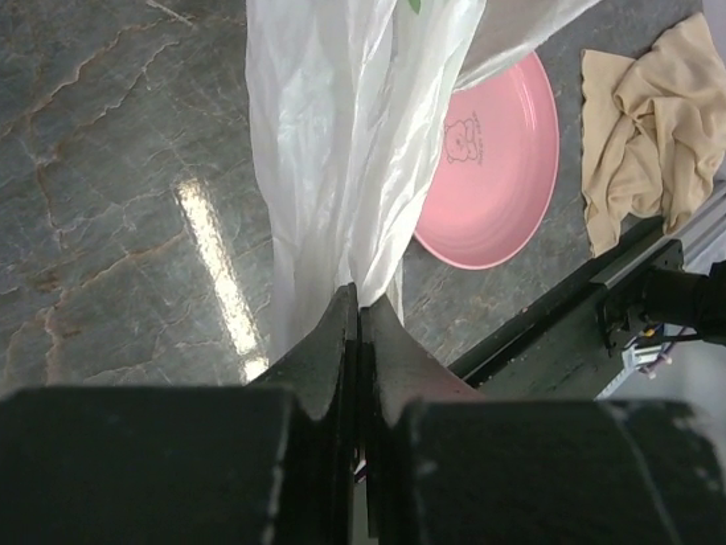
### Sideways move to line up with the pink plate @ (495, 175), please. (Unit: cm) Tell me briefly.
Looks like 11.2 centimetres to the right.

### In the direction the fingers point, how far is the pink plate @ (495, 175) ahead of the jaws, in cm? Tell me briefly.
Estimated 23.7 centimetres.

